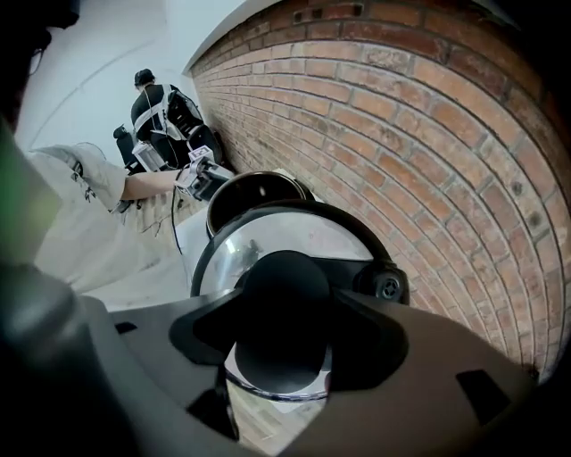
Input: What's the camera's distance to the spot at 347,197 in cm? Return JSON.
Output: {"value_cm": 46.2}
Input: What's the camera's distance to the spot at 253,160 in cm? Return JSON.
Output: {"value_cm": 100.5}
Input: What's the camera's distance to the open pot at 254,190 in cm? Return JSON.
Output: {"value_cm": 36.0}
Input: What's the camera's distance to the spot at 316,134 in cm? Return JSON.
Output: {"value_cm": 41.6}
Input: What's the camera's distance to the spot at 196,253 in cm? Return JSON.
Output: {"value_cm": 46.3}
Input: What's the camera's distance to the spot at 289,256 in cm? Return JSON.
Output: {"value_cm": 9.8}
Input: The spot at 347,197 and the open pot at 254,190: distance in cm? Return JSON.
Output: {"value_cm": 32.5}
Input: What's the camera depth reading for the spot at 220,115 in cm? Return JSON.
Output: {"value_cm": 105.9}
